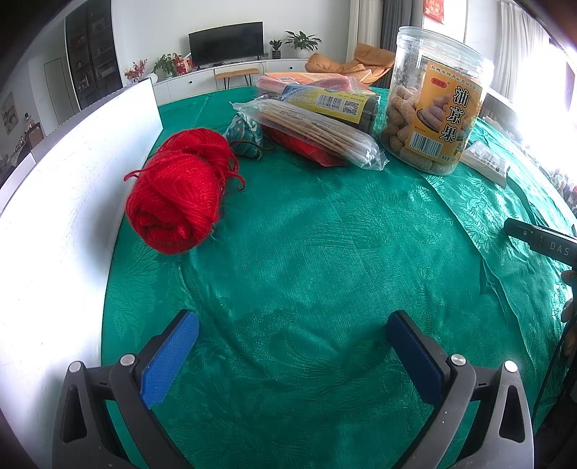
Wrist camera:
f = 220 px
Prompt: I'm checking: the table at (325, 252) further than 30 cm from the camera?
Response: No.

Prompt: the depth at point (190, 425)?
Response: 8.4 cm.

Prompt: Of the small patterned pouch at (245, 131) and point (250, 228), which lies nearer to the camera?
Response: Point (250, 228).

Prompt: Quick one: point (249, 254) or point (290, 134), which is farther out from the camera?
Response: Point (290, 134).

